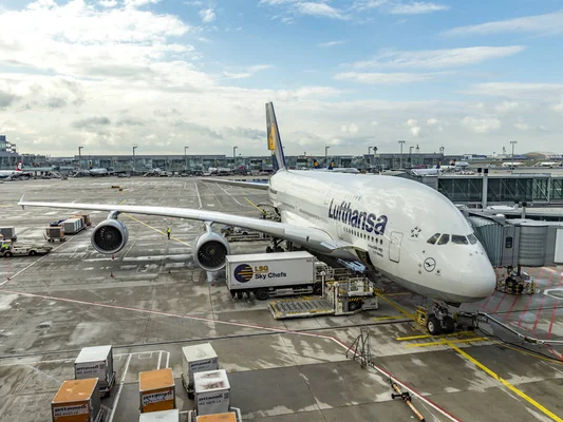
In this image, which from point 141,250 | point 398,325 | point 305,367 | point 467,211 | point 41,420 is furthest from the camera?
point 141,250

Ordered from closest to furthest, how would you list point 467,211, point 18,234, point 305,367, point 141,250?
1. point 305,367
2. point 467,211
3. point 141,250
4. point 18,234

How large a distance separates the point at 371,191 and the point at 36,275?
21405 mm

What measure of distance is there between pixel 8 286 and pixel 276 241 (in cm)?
1783

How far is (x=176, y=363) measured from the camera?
15.2 metres

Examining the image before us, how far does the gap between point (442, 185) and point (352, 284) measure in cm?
2110

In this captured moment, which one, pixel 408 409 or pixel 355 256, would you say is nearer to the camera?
pixel 408 409

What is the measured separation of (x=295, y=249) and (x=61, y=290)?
50.2 feet

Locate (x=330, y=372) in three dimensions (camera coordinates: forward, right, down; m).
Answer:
(14.38, 1.64, 5.47)

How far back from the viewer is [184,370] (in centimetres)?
1354

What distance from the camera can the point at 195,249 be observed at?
949 inches

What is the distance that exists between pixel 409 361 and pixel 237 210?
4613 centimetres

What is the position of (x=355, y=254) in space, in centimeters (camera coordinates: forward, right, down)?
(2024, 352, 209)

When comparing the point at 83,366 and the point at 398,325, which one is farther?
the point at 398,325

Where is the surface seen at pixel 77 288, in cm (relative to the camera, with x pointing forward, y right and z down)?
(2441, -1152, 439)

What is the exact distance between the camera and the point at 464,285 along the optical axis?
14394mm

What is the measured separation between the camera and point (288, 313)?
757 inches

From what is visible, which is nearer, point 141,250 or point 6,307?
point 6,307

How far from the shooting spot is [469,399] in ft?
41.8

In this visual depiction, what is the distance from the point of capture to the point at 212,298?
73.7ft

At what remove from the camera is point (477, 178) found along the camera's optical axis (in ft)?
123

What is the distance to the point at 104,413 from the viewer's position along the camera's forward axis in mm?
12250

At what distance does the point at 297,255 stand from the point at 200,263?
5839 millimetres
